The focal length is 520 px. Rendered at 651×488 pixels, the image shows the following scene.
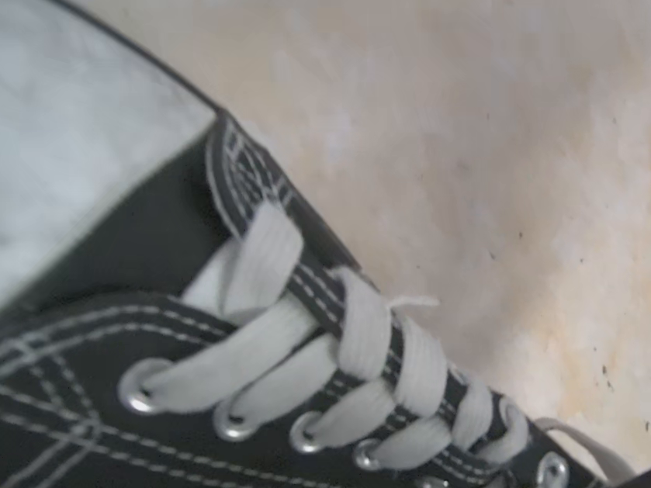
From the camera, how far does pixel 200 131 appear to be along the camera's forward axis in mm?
105

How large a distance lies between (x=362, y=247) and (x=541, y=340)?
82 millimetres

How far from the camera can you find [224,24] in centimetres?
16.1

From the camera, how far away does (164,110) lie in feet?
0.336

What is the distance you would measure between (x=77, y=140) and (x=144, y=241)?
0.017 metres

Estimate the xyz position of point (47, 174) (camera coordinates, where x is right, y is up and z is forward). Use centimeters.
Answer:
(-3.9, 0.9, 8.8)

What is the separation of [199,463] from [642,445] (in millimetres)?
194

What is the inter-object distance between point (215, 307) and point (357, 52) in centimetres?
11.3

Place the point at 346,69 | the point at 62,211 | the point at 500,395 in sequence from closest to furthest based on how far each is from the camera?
the point at 62,211, the point at 500,395, the point at 346,69

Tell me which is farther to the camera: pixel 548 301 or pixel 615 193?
pixel 615 193

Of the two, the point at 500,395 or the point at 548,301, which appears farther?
the point at 548,301

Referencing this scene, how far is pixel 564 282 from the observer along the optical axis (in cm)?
20.3

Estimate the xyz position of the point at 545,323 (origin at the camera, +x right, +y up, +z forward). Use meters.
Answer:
(0.087, -0.030, 0.191)

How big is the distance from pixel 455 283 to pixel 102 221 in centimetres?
11.6

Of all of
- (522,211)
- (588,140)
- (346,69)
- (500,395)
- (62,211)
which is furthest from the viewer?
(588,140)

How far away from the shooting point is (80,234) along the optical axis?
8.9 centimetres

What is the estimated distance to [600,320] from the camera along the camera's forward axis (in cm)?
20.8

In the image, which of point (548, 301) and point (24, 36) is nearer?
point (24, 36)

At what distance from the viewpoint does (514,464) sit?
0.344 feet

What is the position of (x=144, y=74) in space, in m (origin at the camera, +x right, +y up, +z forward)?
(-0.031, 0.028, 0.105)

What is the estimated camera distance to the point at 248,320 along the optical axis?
0.101 metres

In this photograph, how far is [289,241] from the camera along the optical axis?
0.335ft

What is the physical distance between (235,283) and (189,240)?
0.011m
